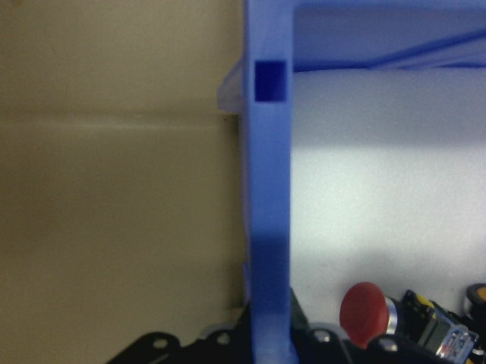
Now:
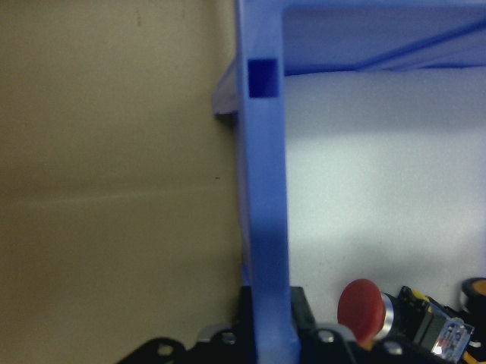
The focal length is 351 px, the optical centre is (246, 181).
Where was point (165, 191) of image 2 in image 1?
[175, 125]
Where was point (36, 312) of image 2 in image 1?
[44, 227]
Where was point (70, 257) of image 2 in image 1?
[81, 178]
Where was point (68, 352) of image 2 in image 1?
[70, 269]
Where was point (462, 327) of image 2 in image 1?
moved
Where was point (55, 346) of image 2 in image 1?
[59, 262]
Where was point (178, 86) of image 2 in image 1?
[196, 26]
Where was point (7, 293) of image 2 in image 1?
[19, 206]
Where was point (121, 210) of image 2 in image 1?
[133, 138]
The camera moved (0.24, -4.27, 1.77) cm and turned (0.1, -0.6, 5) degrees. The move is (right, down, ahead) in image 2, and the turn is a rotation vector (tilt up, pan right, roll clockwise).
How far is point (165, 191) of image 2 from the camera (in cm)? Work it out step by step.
Same point in image 1: (175, 125)
Lens distortion: small
With the camera's turn undone = (175, 125) rotated by (-0.1, 0.6, -5) degrees = (174, 132)
Disparity in y = 132 − 191 = -59 px
Pixels from centre = 132 − 181 = -49 px
Depth = (focal length × move down − pixels from centre × move ahead) / disparity = (351 × (-4.27) − (-49) × 1.77) / (-59) = (-1498.77 − (-86.73)) / (-59) = -1412.04 / (-59) = 23.9 cm
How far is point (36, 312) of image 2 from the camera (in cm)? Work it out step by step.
Same point in image 1: (44, 227)
Lens distortion: small
With the camera's turn undone = (44, 227) rotated by (-0.1, 0.6, -5) degrees = (54, 245)
Disparity in y = 245 − 312 = -67 px
Pixels from centre = 245 − 181 = 64 px
Depth = (focal length × move down − pixels from centre × move ahead) / disparity = (351 × (-4.27) − 64 × 1.77) / (-67) = (-1498.77 − 113.28) / (-67) = -1612.05 / (-67) = 24.1 cm
